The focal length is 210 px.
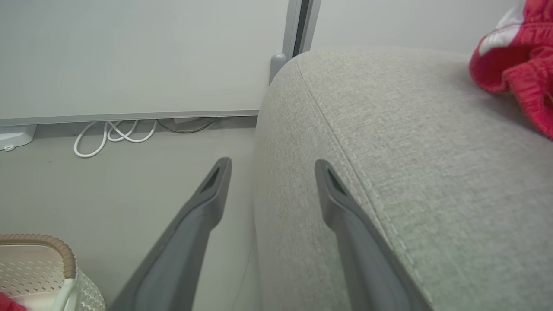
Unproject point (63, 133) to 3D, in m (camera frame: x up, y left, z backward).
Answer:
(0.058, 0.594, -0.566)

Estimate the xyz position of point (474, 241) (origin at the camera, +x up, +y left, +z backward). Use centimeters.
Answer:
(-3.5, -8.1, -8.1)

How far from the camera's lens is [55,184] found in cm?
45.5

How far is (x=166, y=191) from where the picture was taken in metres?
0.481

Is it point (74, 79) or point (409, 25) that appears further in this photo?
point (409, 25)

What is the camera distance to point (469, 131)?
0.400 ft

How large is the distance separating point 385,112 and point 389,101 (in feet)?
0.046

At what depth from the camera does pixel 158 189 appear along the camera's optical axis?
48.1cm

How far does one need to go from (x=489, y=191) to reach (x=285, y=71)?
0.222 metres

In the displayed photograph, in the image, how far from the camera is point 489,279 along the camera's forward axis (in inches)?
2.85

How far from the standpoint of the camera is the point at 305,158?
0.507ft

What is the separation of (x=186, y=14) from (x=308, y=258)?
0.493 meters

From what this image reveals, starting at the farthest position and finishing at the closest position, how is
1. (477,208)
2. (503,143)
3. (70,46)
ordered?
1. (70,46)
2. (503,143)
3. (477,208)

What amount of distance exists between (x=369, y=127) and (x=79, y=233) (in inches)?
20.95

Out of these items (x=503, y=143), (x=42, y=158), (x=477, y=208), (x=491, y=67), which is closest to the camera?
(x=477, y=208)

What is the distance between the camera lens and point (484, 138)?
116mm

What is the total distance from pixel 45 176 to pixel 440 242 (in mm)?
716

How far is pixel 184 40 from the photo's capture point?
1.470 ft

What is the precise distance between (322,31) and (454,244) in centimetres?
53.0

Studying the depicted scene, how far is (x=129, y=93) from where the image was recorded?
1.637 feet

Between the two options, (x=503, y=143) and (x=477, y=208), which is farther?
(x=503, y=143)

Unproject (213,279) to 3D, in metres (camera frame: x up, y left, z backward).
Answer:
(-0.220, 0.108, -0.365)

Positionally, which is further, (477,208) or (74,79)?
(74,79)
